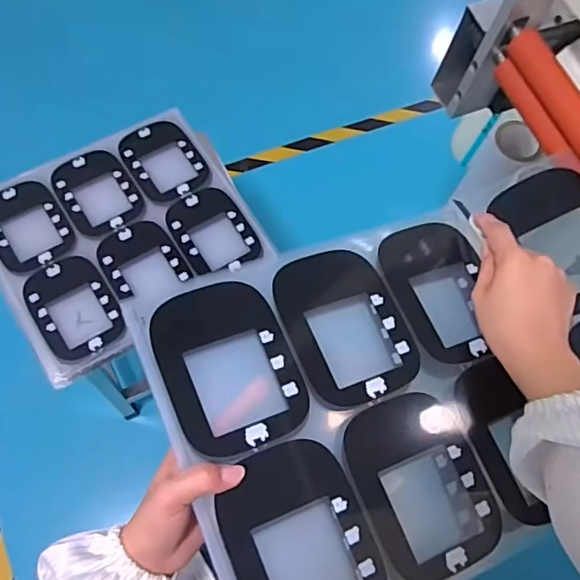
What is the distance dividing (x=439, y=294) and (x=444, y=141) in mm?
1069

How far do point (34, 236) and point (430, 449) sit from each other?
0.559 metres

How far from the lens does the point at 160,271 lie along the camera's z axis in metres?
0.697

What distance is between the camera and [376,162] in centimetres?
136.6

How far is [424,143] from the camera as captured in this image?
4.669ft

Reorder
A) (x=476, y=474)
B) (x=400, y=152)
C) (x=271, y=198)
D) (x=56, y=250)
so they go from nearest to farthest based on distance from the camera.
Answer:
(x=476, y=474) < (x=56, y=250) < (x=271, y=198) < (x=400, y=152)

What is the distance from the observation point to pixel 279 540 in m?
0.349

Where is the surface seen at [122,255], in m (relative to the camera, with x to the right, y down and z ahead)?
(-0.218, -0.043, 0.700)

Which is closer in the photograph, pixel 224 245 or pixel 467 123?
pixel 224 245

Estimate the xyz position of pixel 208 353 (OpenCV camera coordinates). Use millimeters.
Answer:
(-61, 47, 396)

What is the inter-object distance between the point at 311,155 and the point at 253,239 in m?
0.704

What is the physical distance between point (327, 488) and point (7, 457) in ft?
3.187

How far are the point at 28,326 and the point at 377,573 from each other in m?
0.506

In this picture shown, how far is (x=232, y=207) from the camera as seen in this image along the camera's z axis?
0.744 meters

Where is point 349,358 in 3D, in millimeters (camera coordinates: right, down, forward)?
(46, 54, 420)

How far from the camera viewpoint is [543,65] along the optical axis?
0.516 m

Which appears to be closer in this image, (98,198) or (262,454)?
(262,454)

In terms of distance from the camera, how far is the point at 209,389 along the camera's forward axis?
385mm

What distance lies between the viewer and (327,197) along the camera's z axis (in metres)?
1.250

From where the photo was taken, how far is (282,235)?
1.139m

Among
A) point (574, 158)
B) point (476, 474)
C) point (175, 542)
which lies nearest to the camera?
point (175, 542)

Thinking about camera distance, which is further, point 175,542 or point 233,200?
point 233,200

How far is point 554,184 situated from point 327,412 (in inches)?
11.61
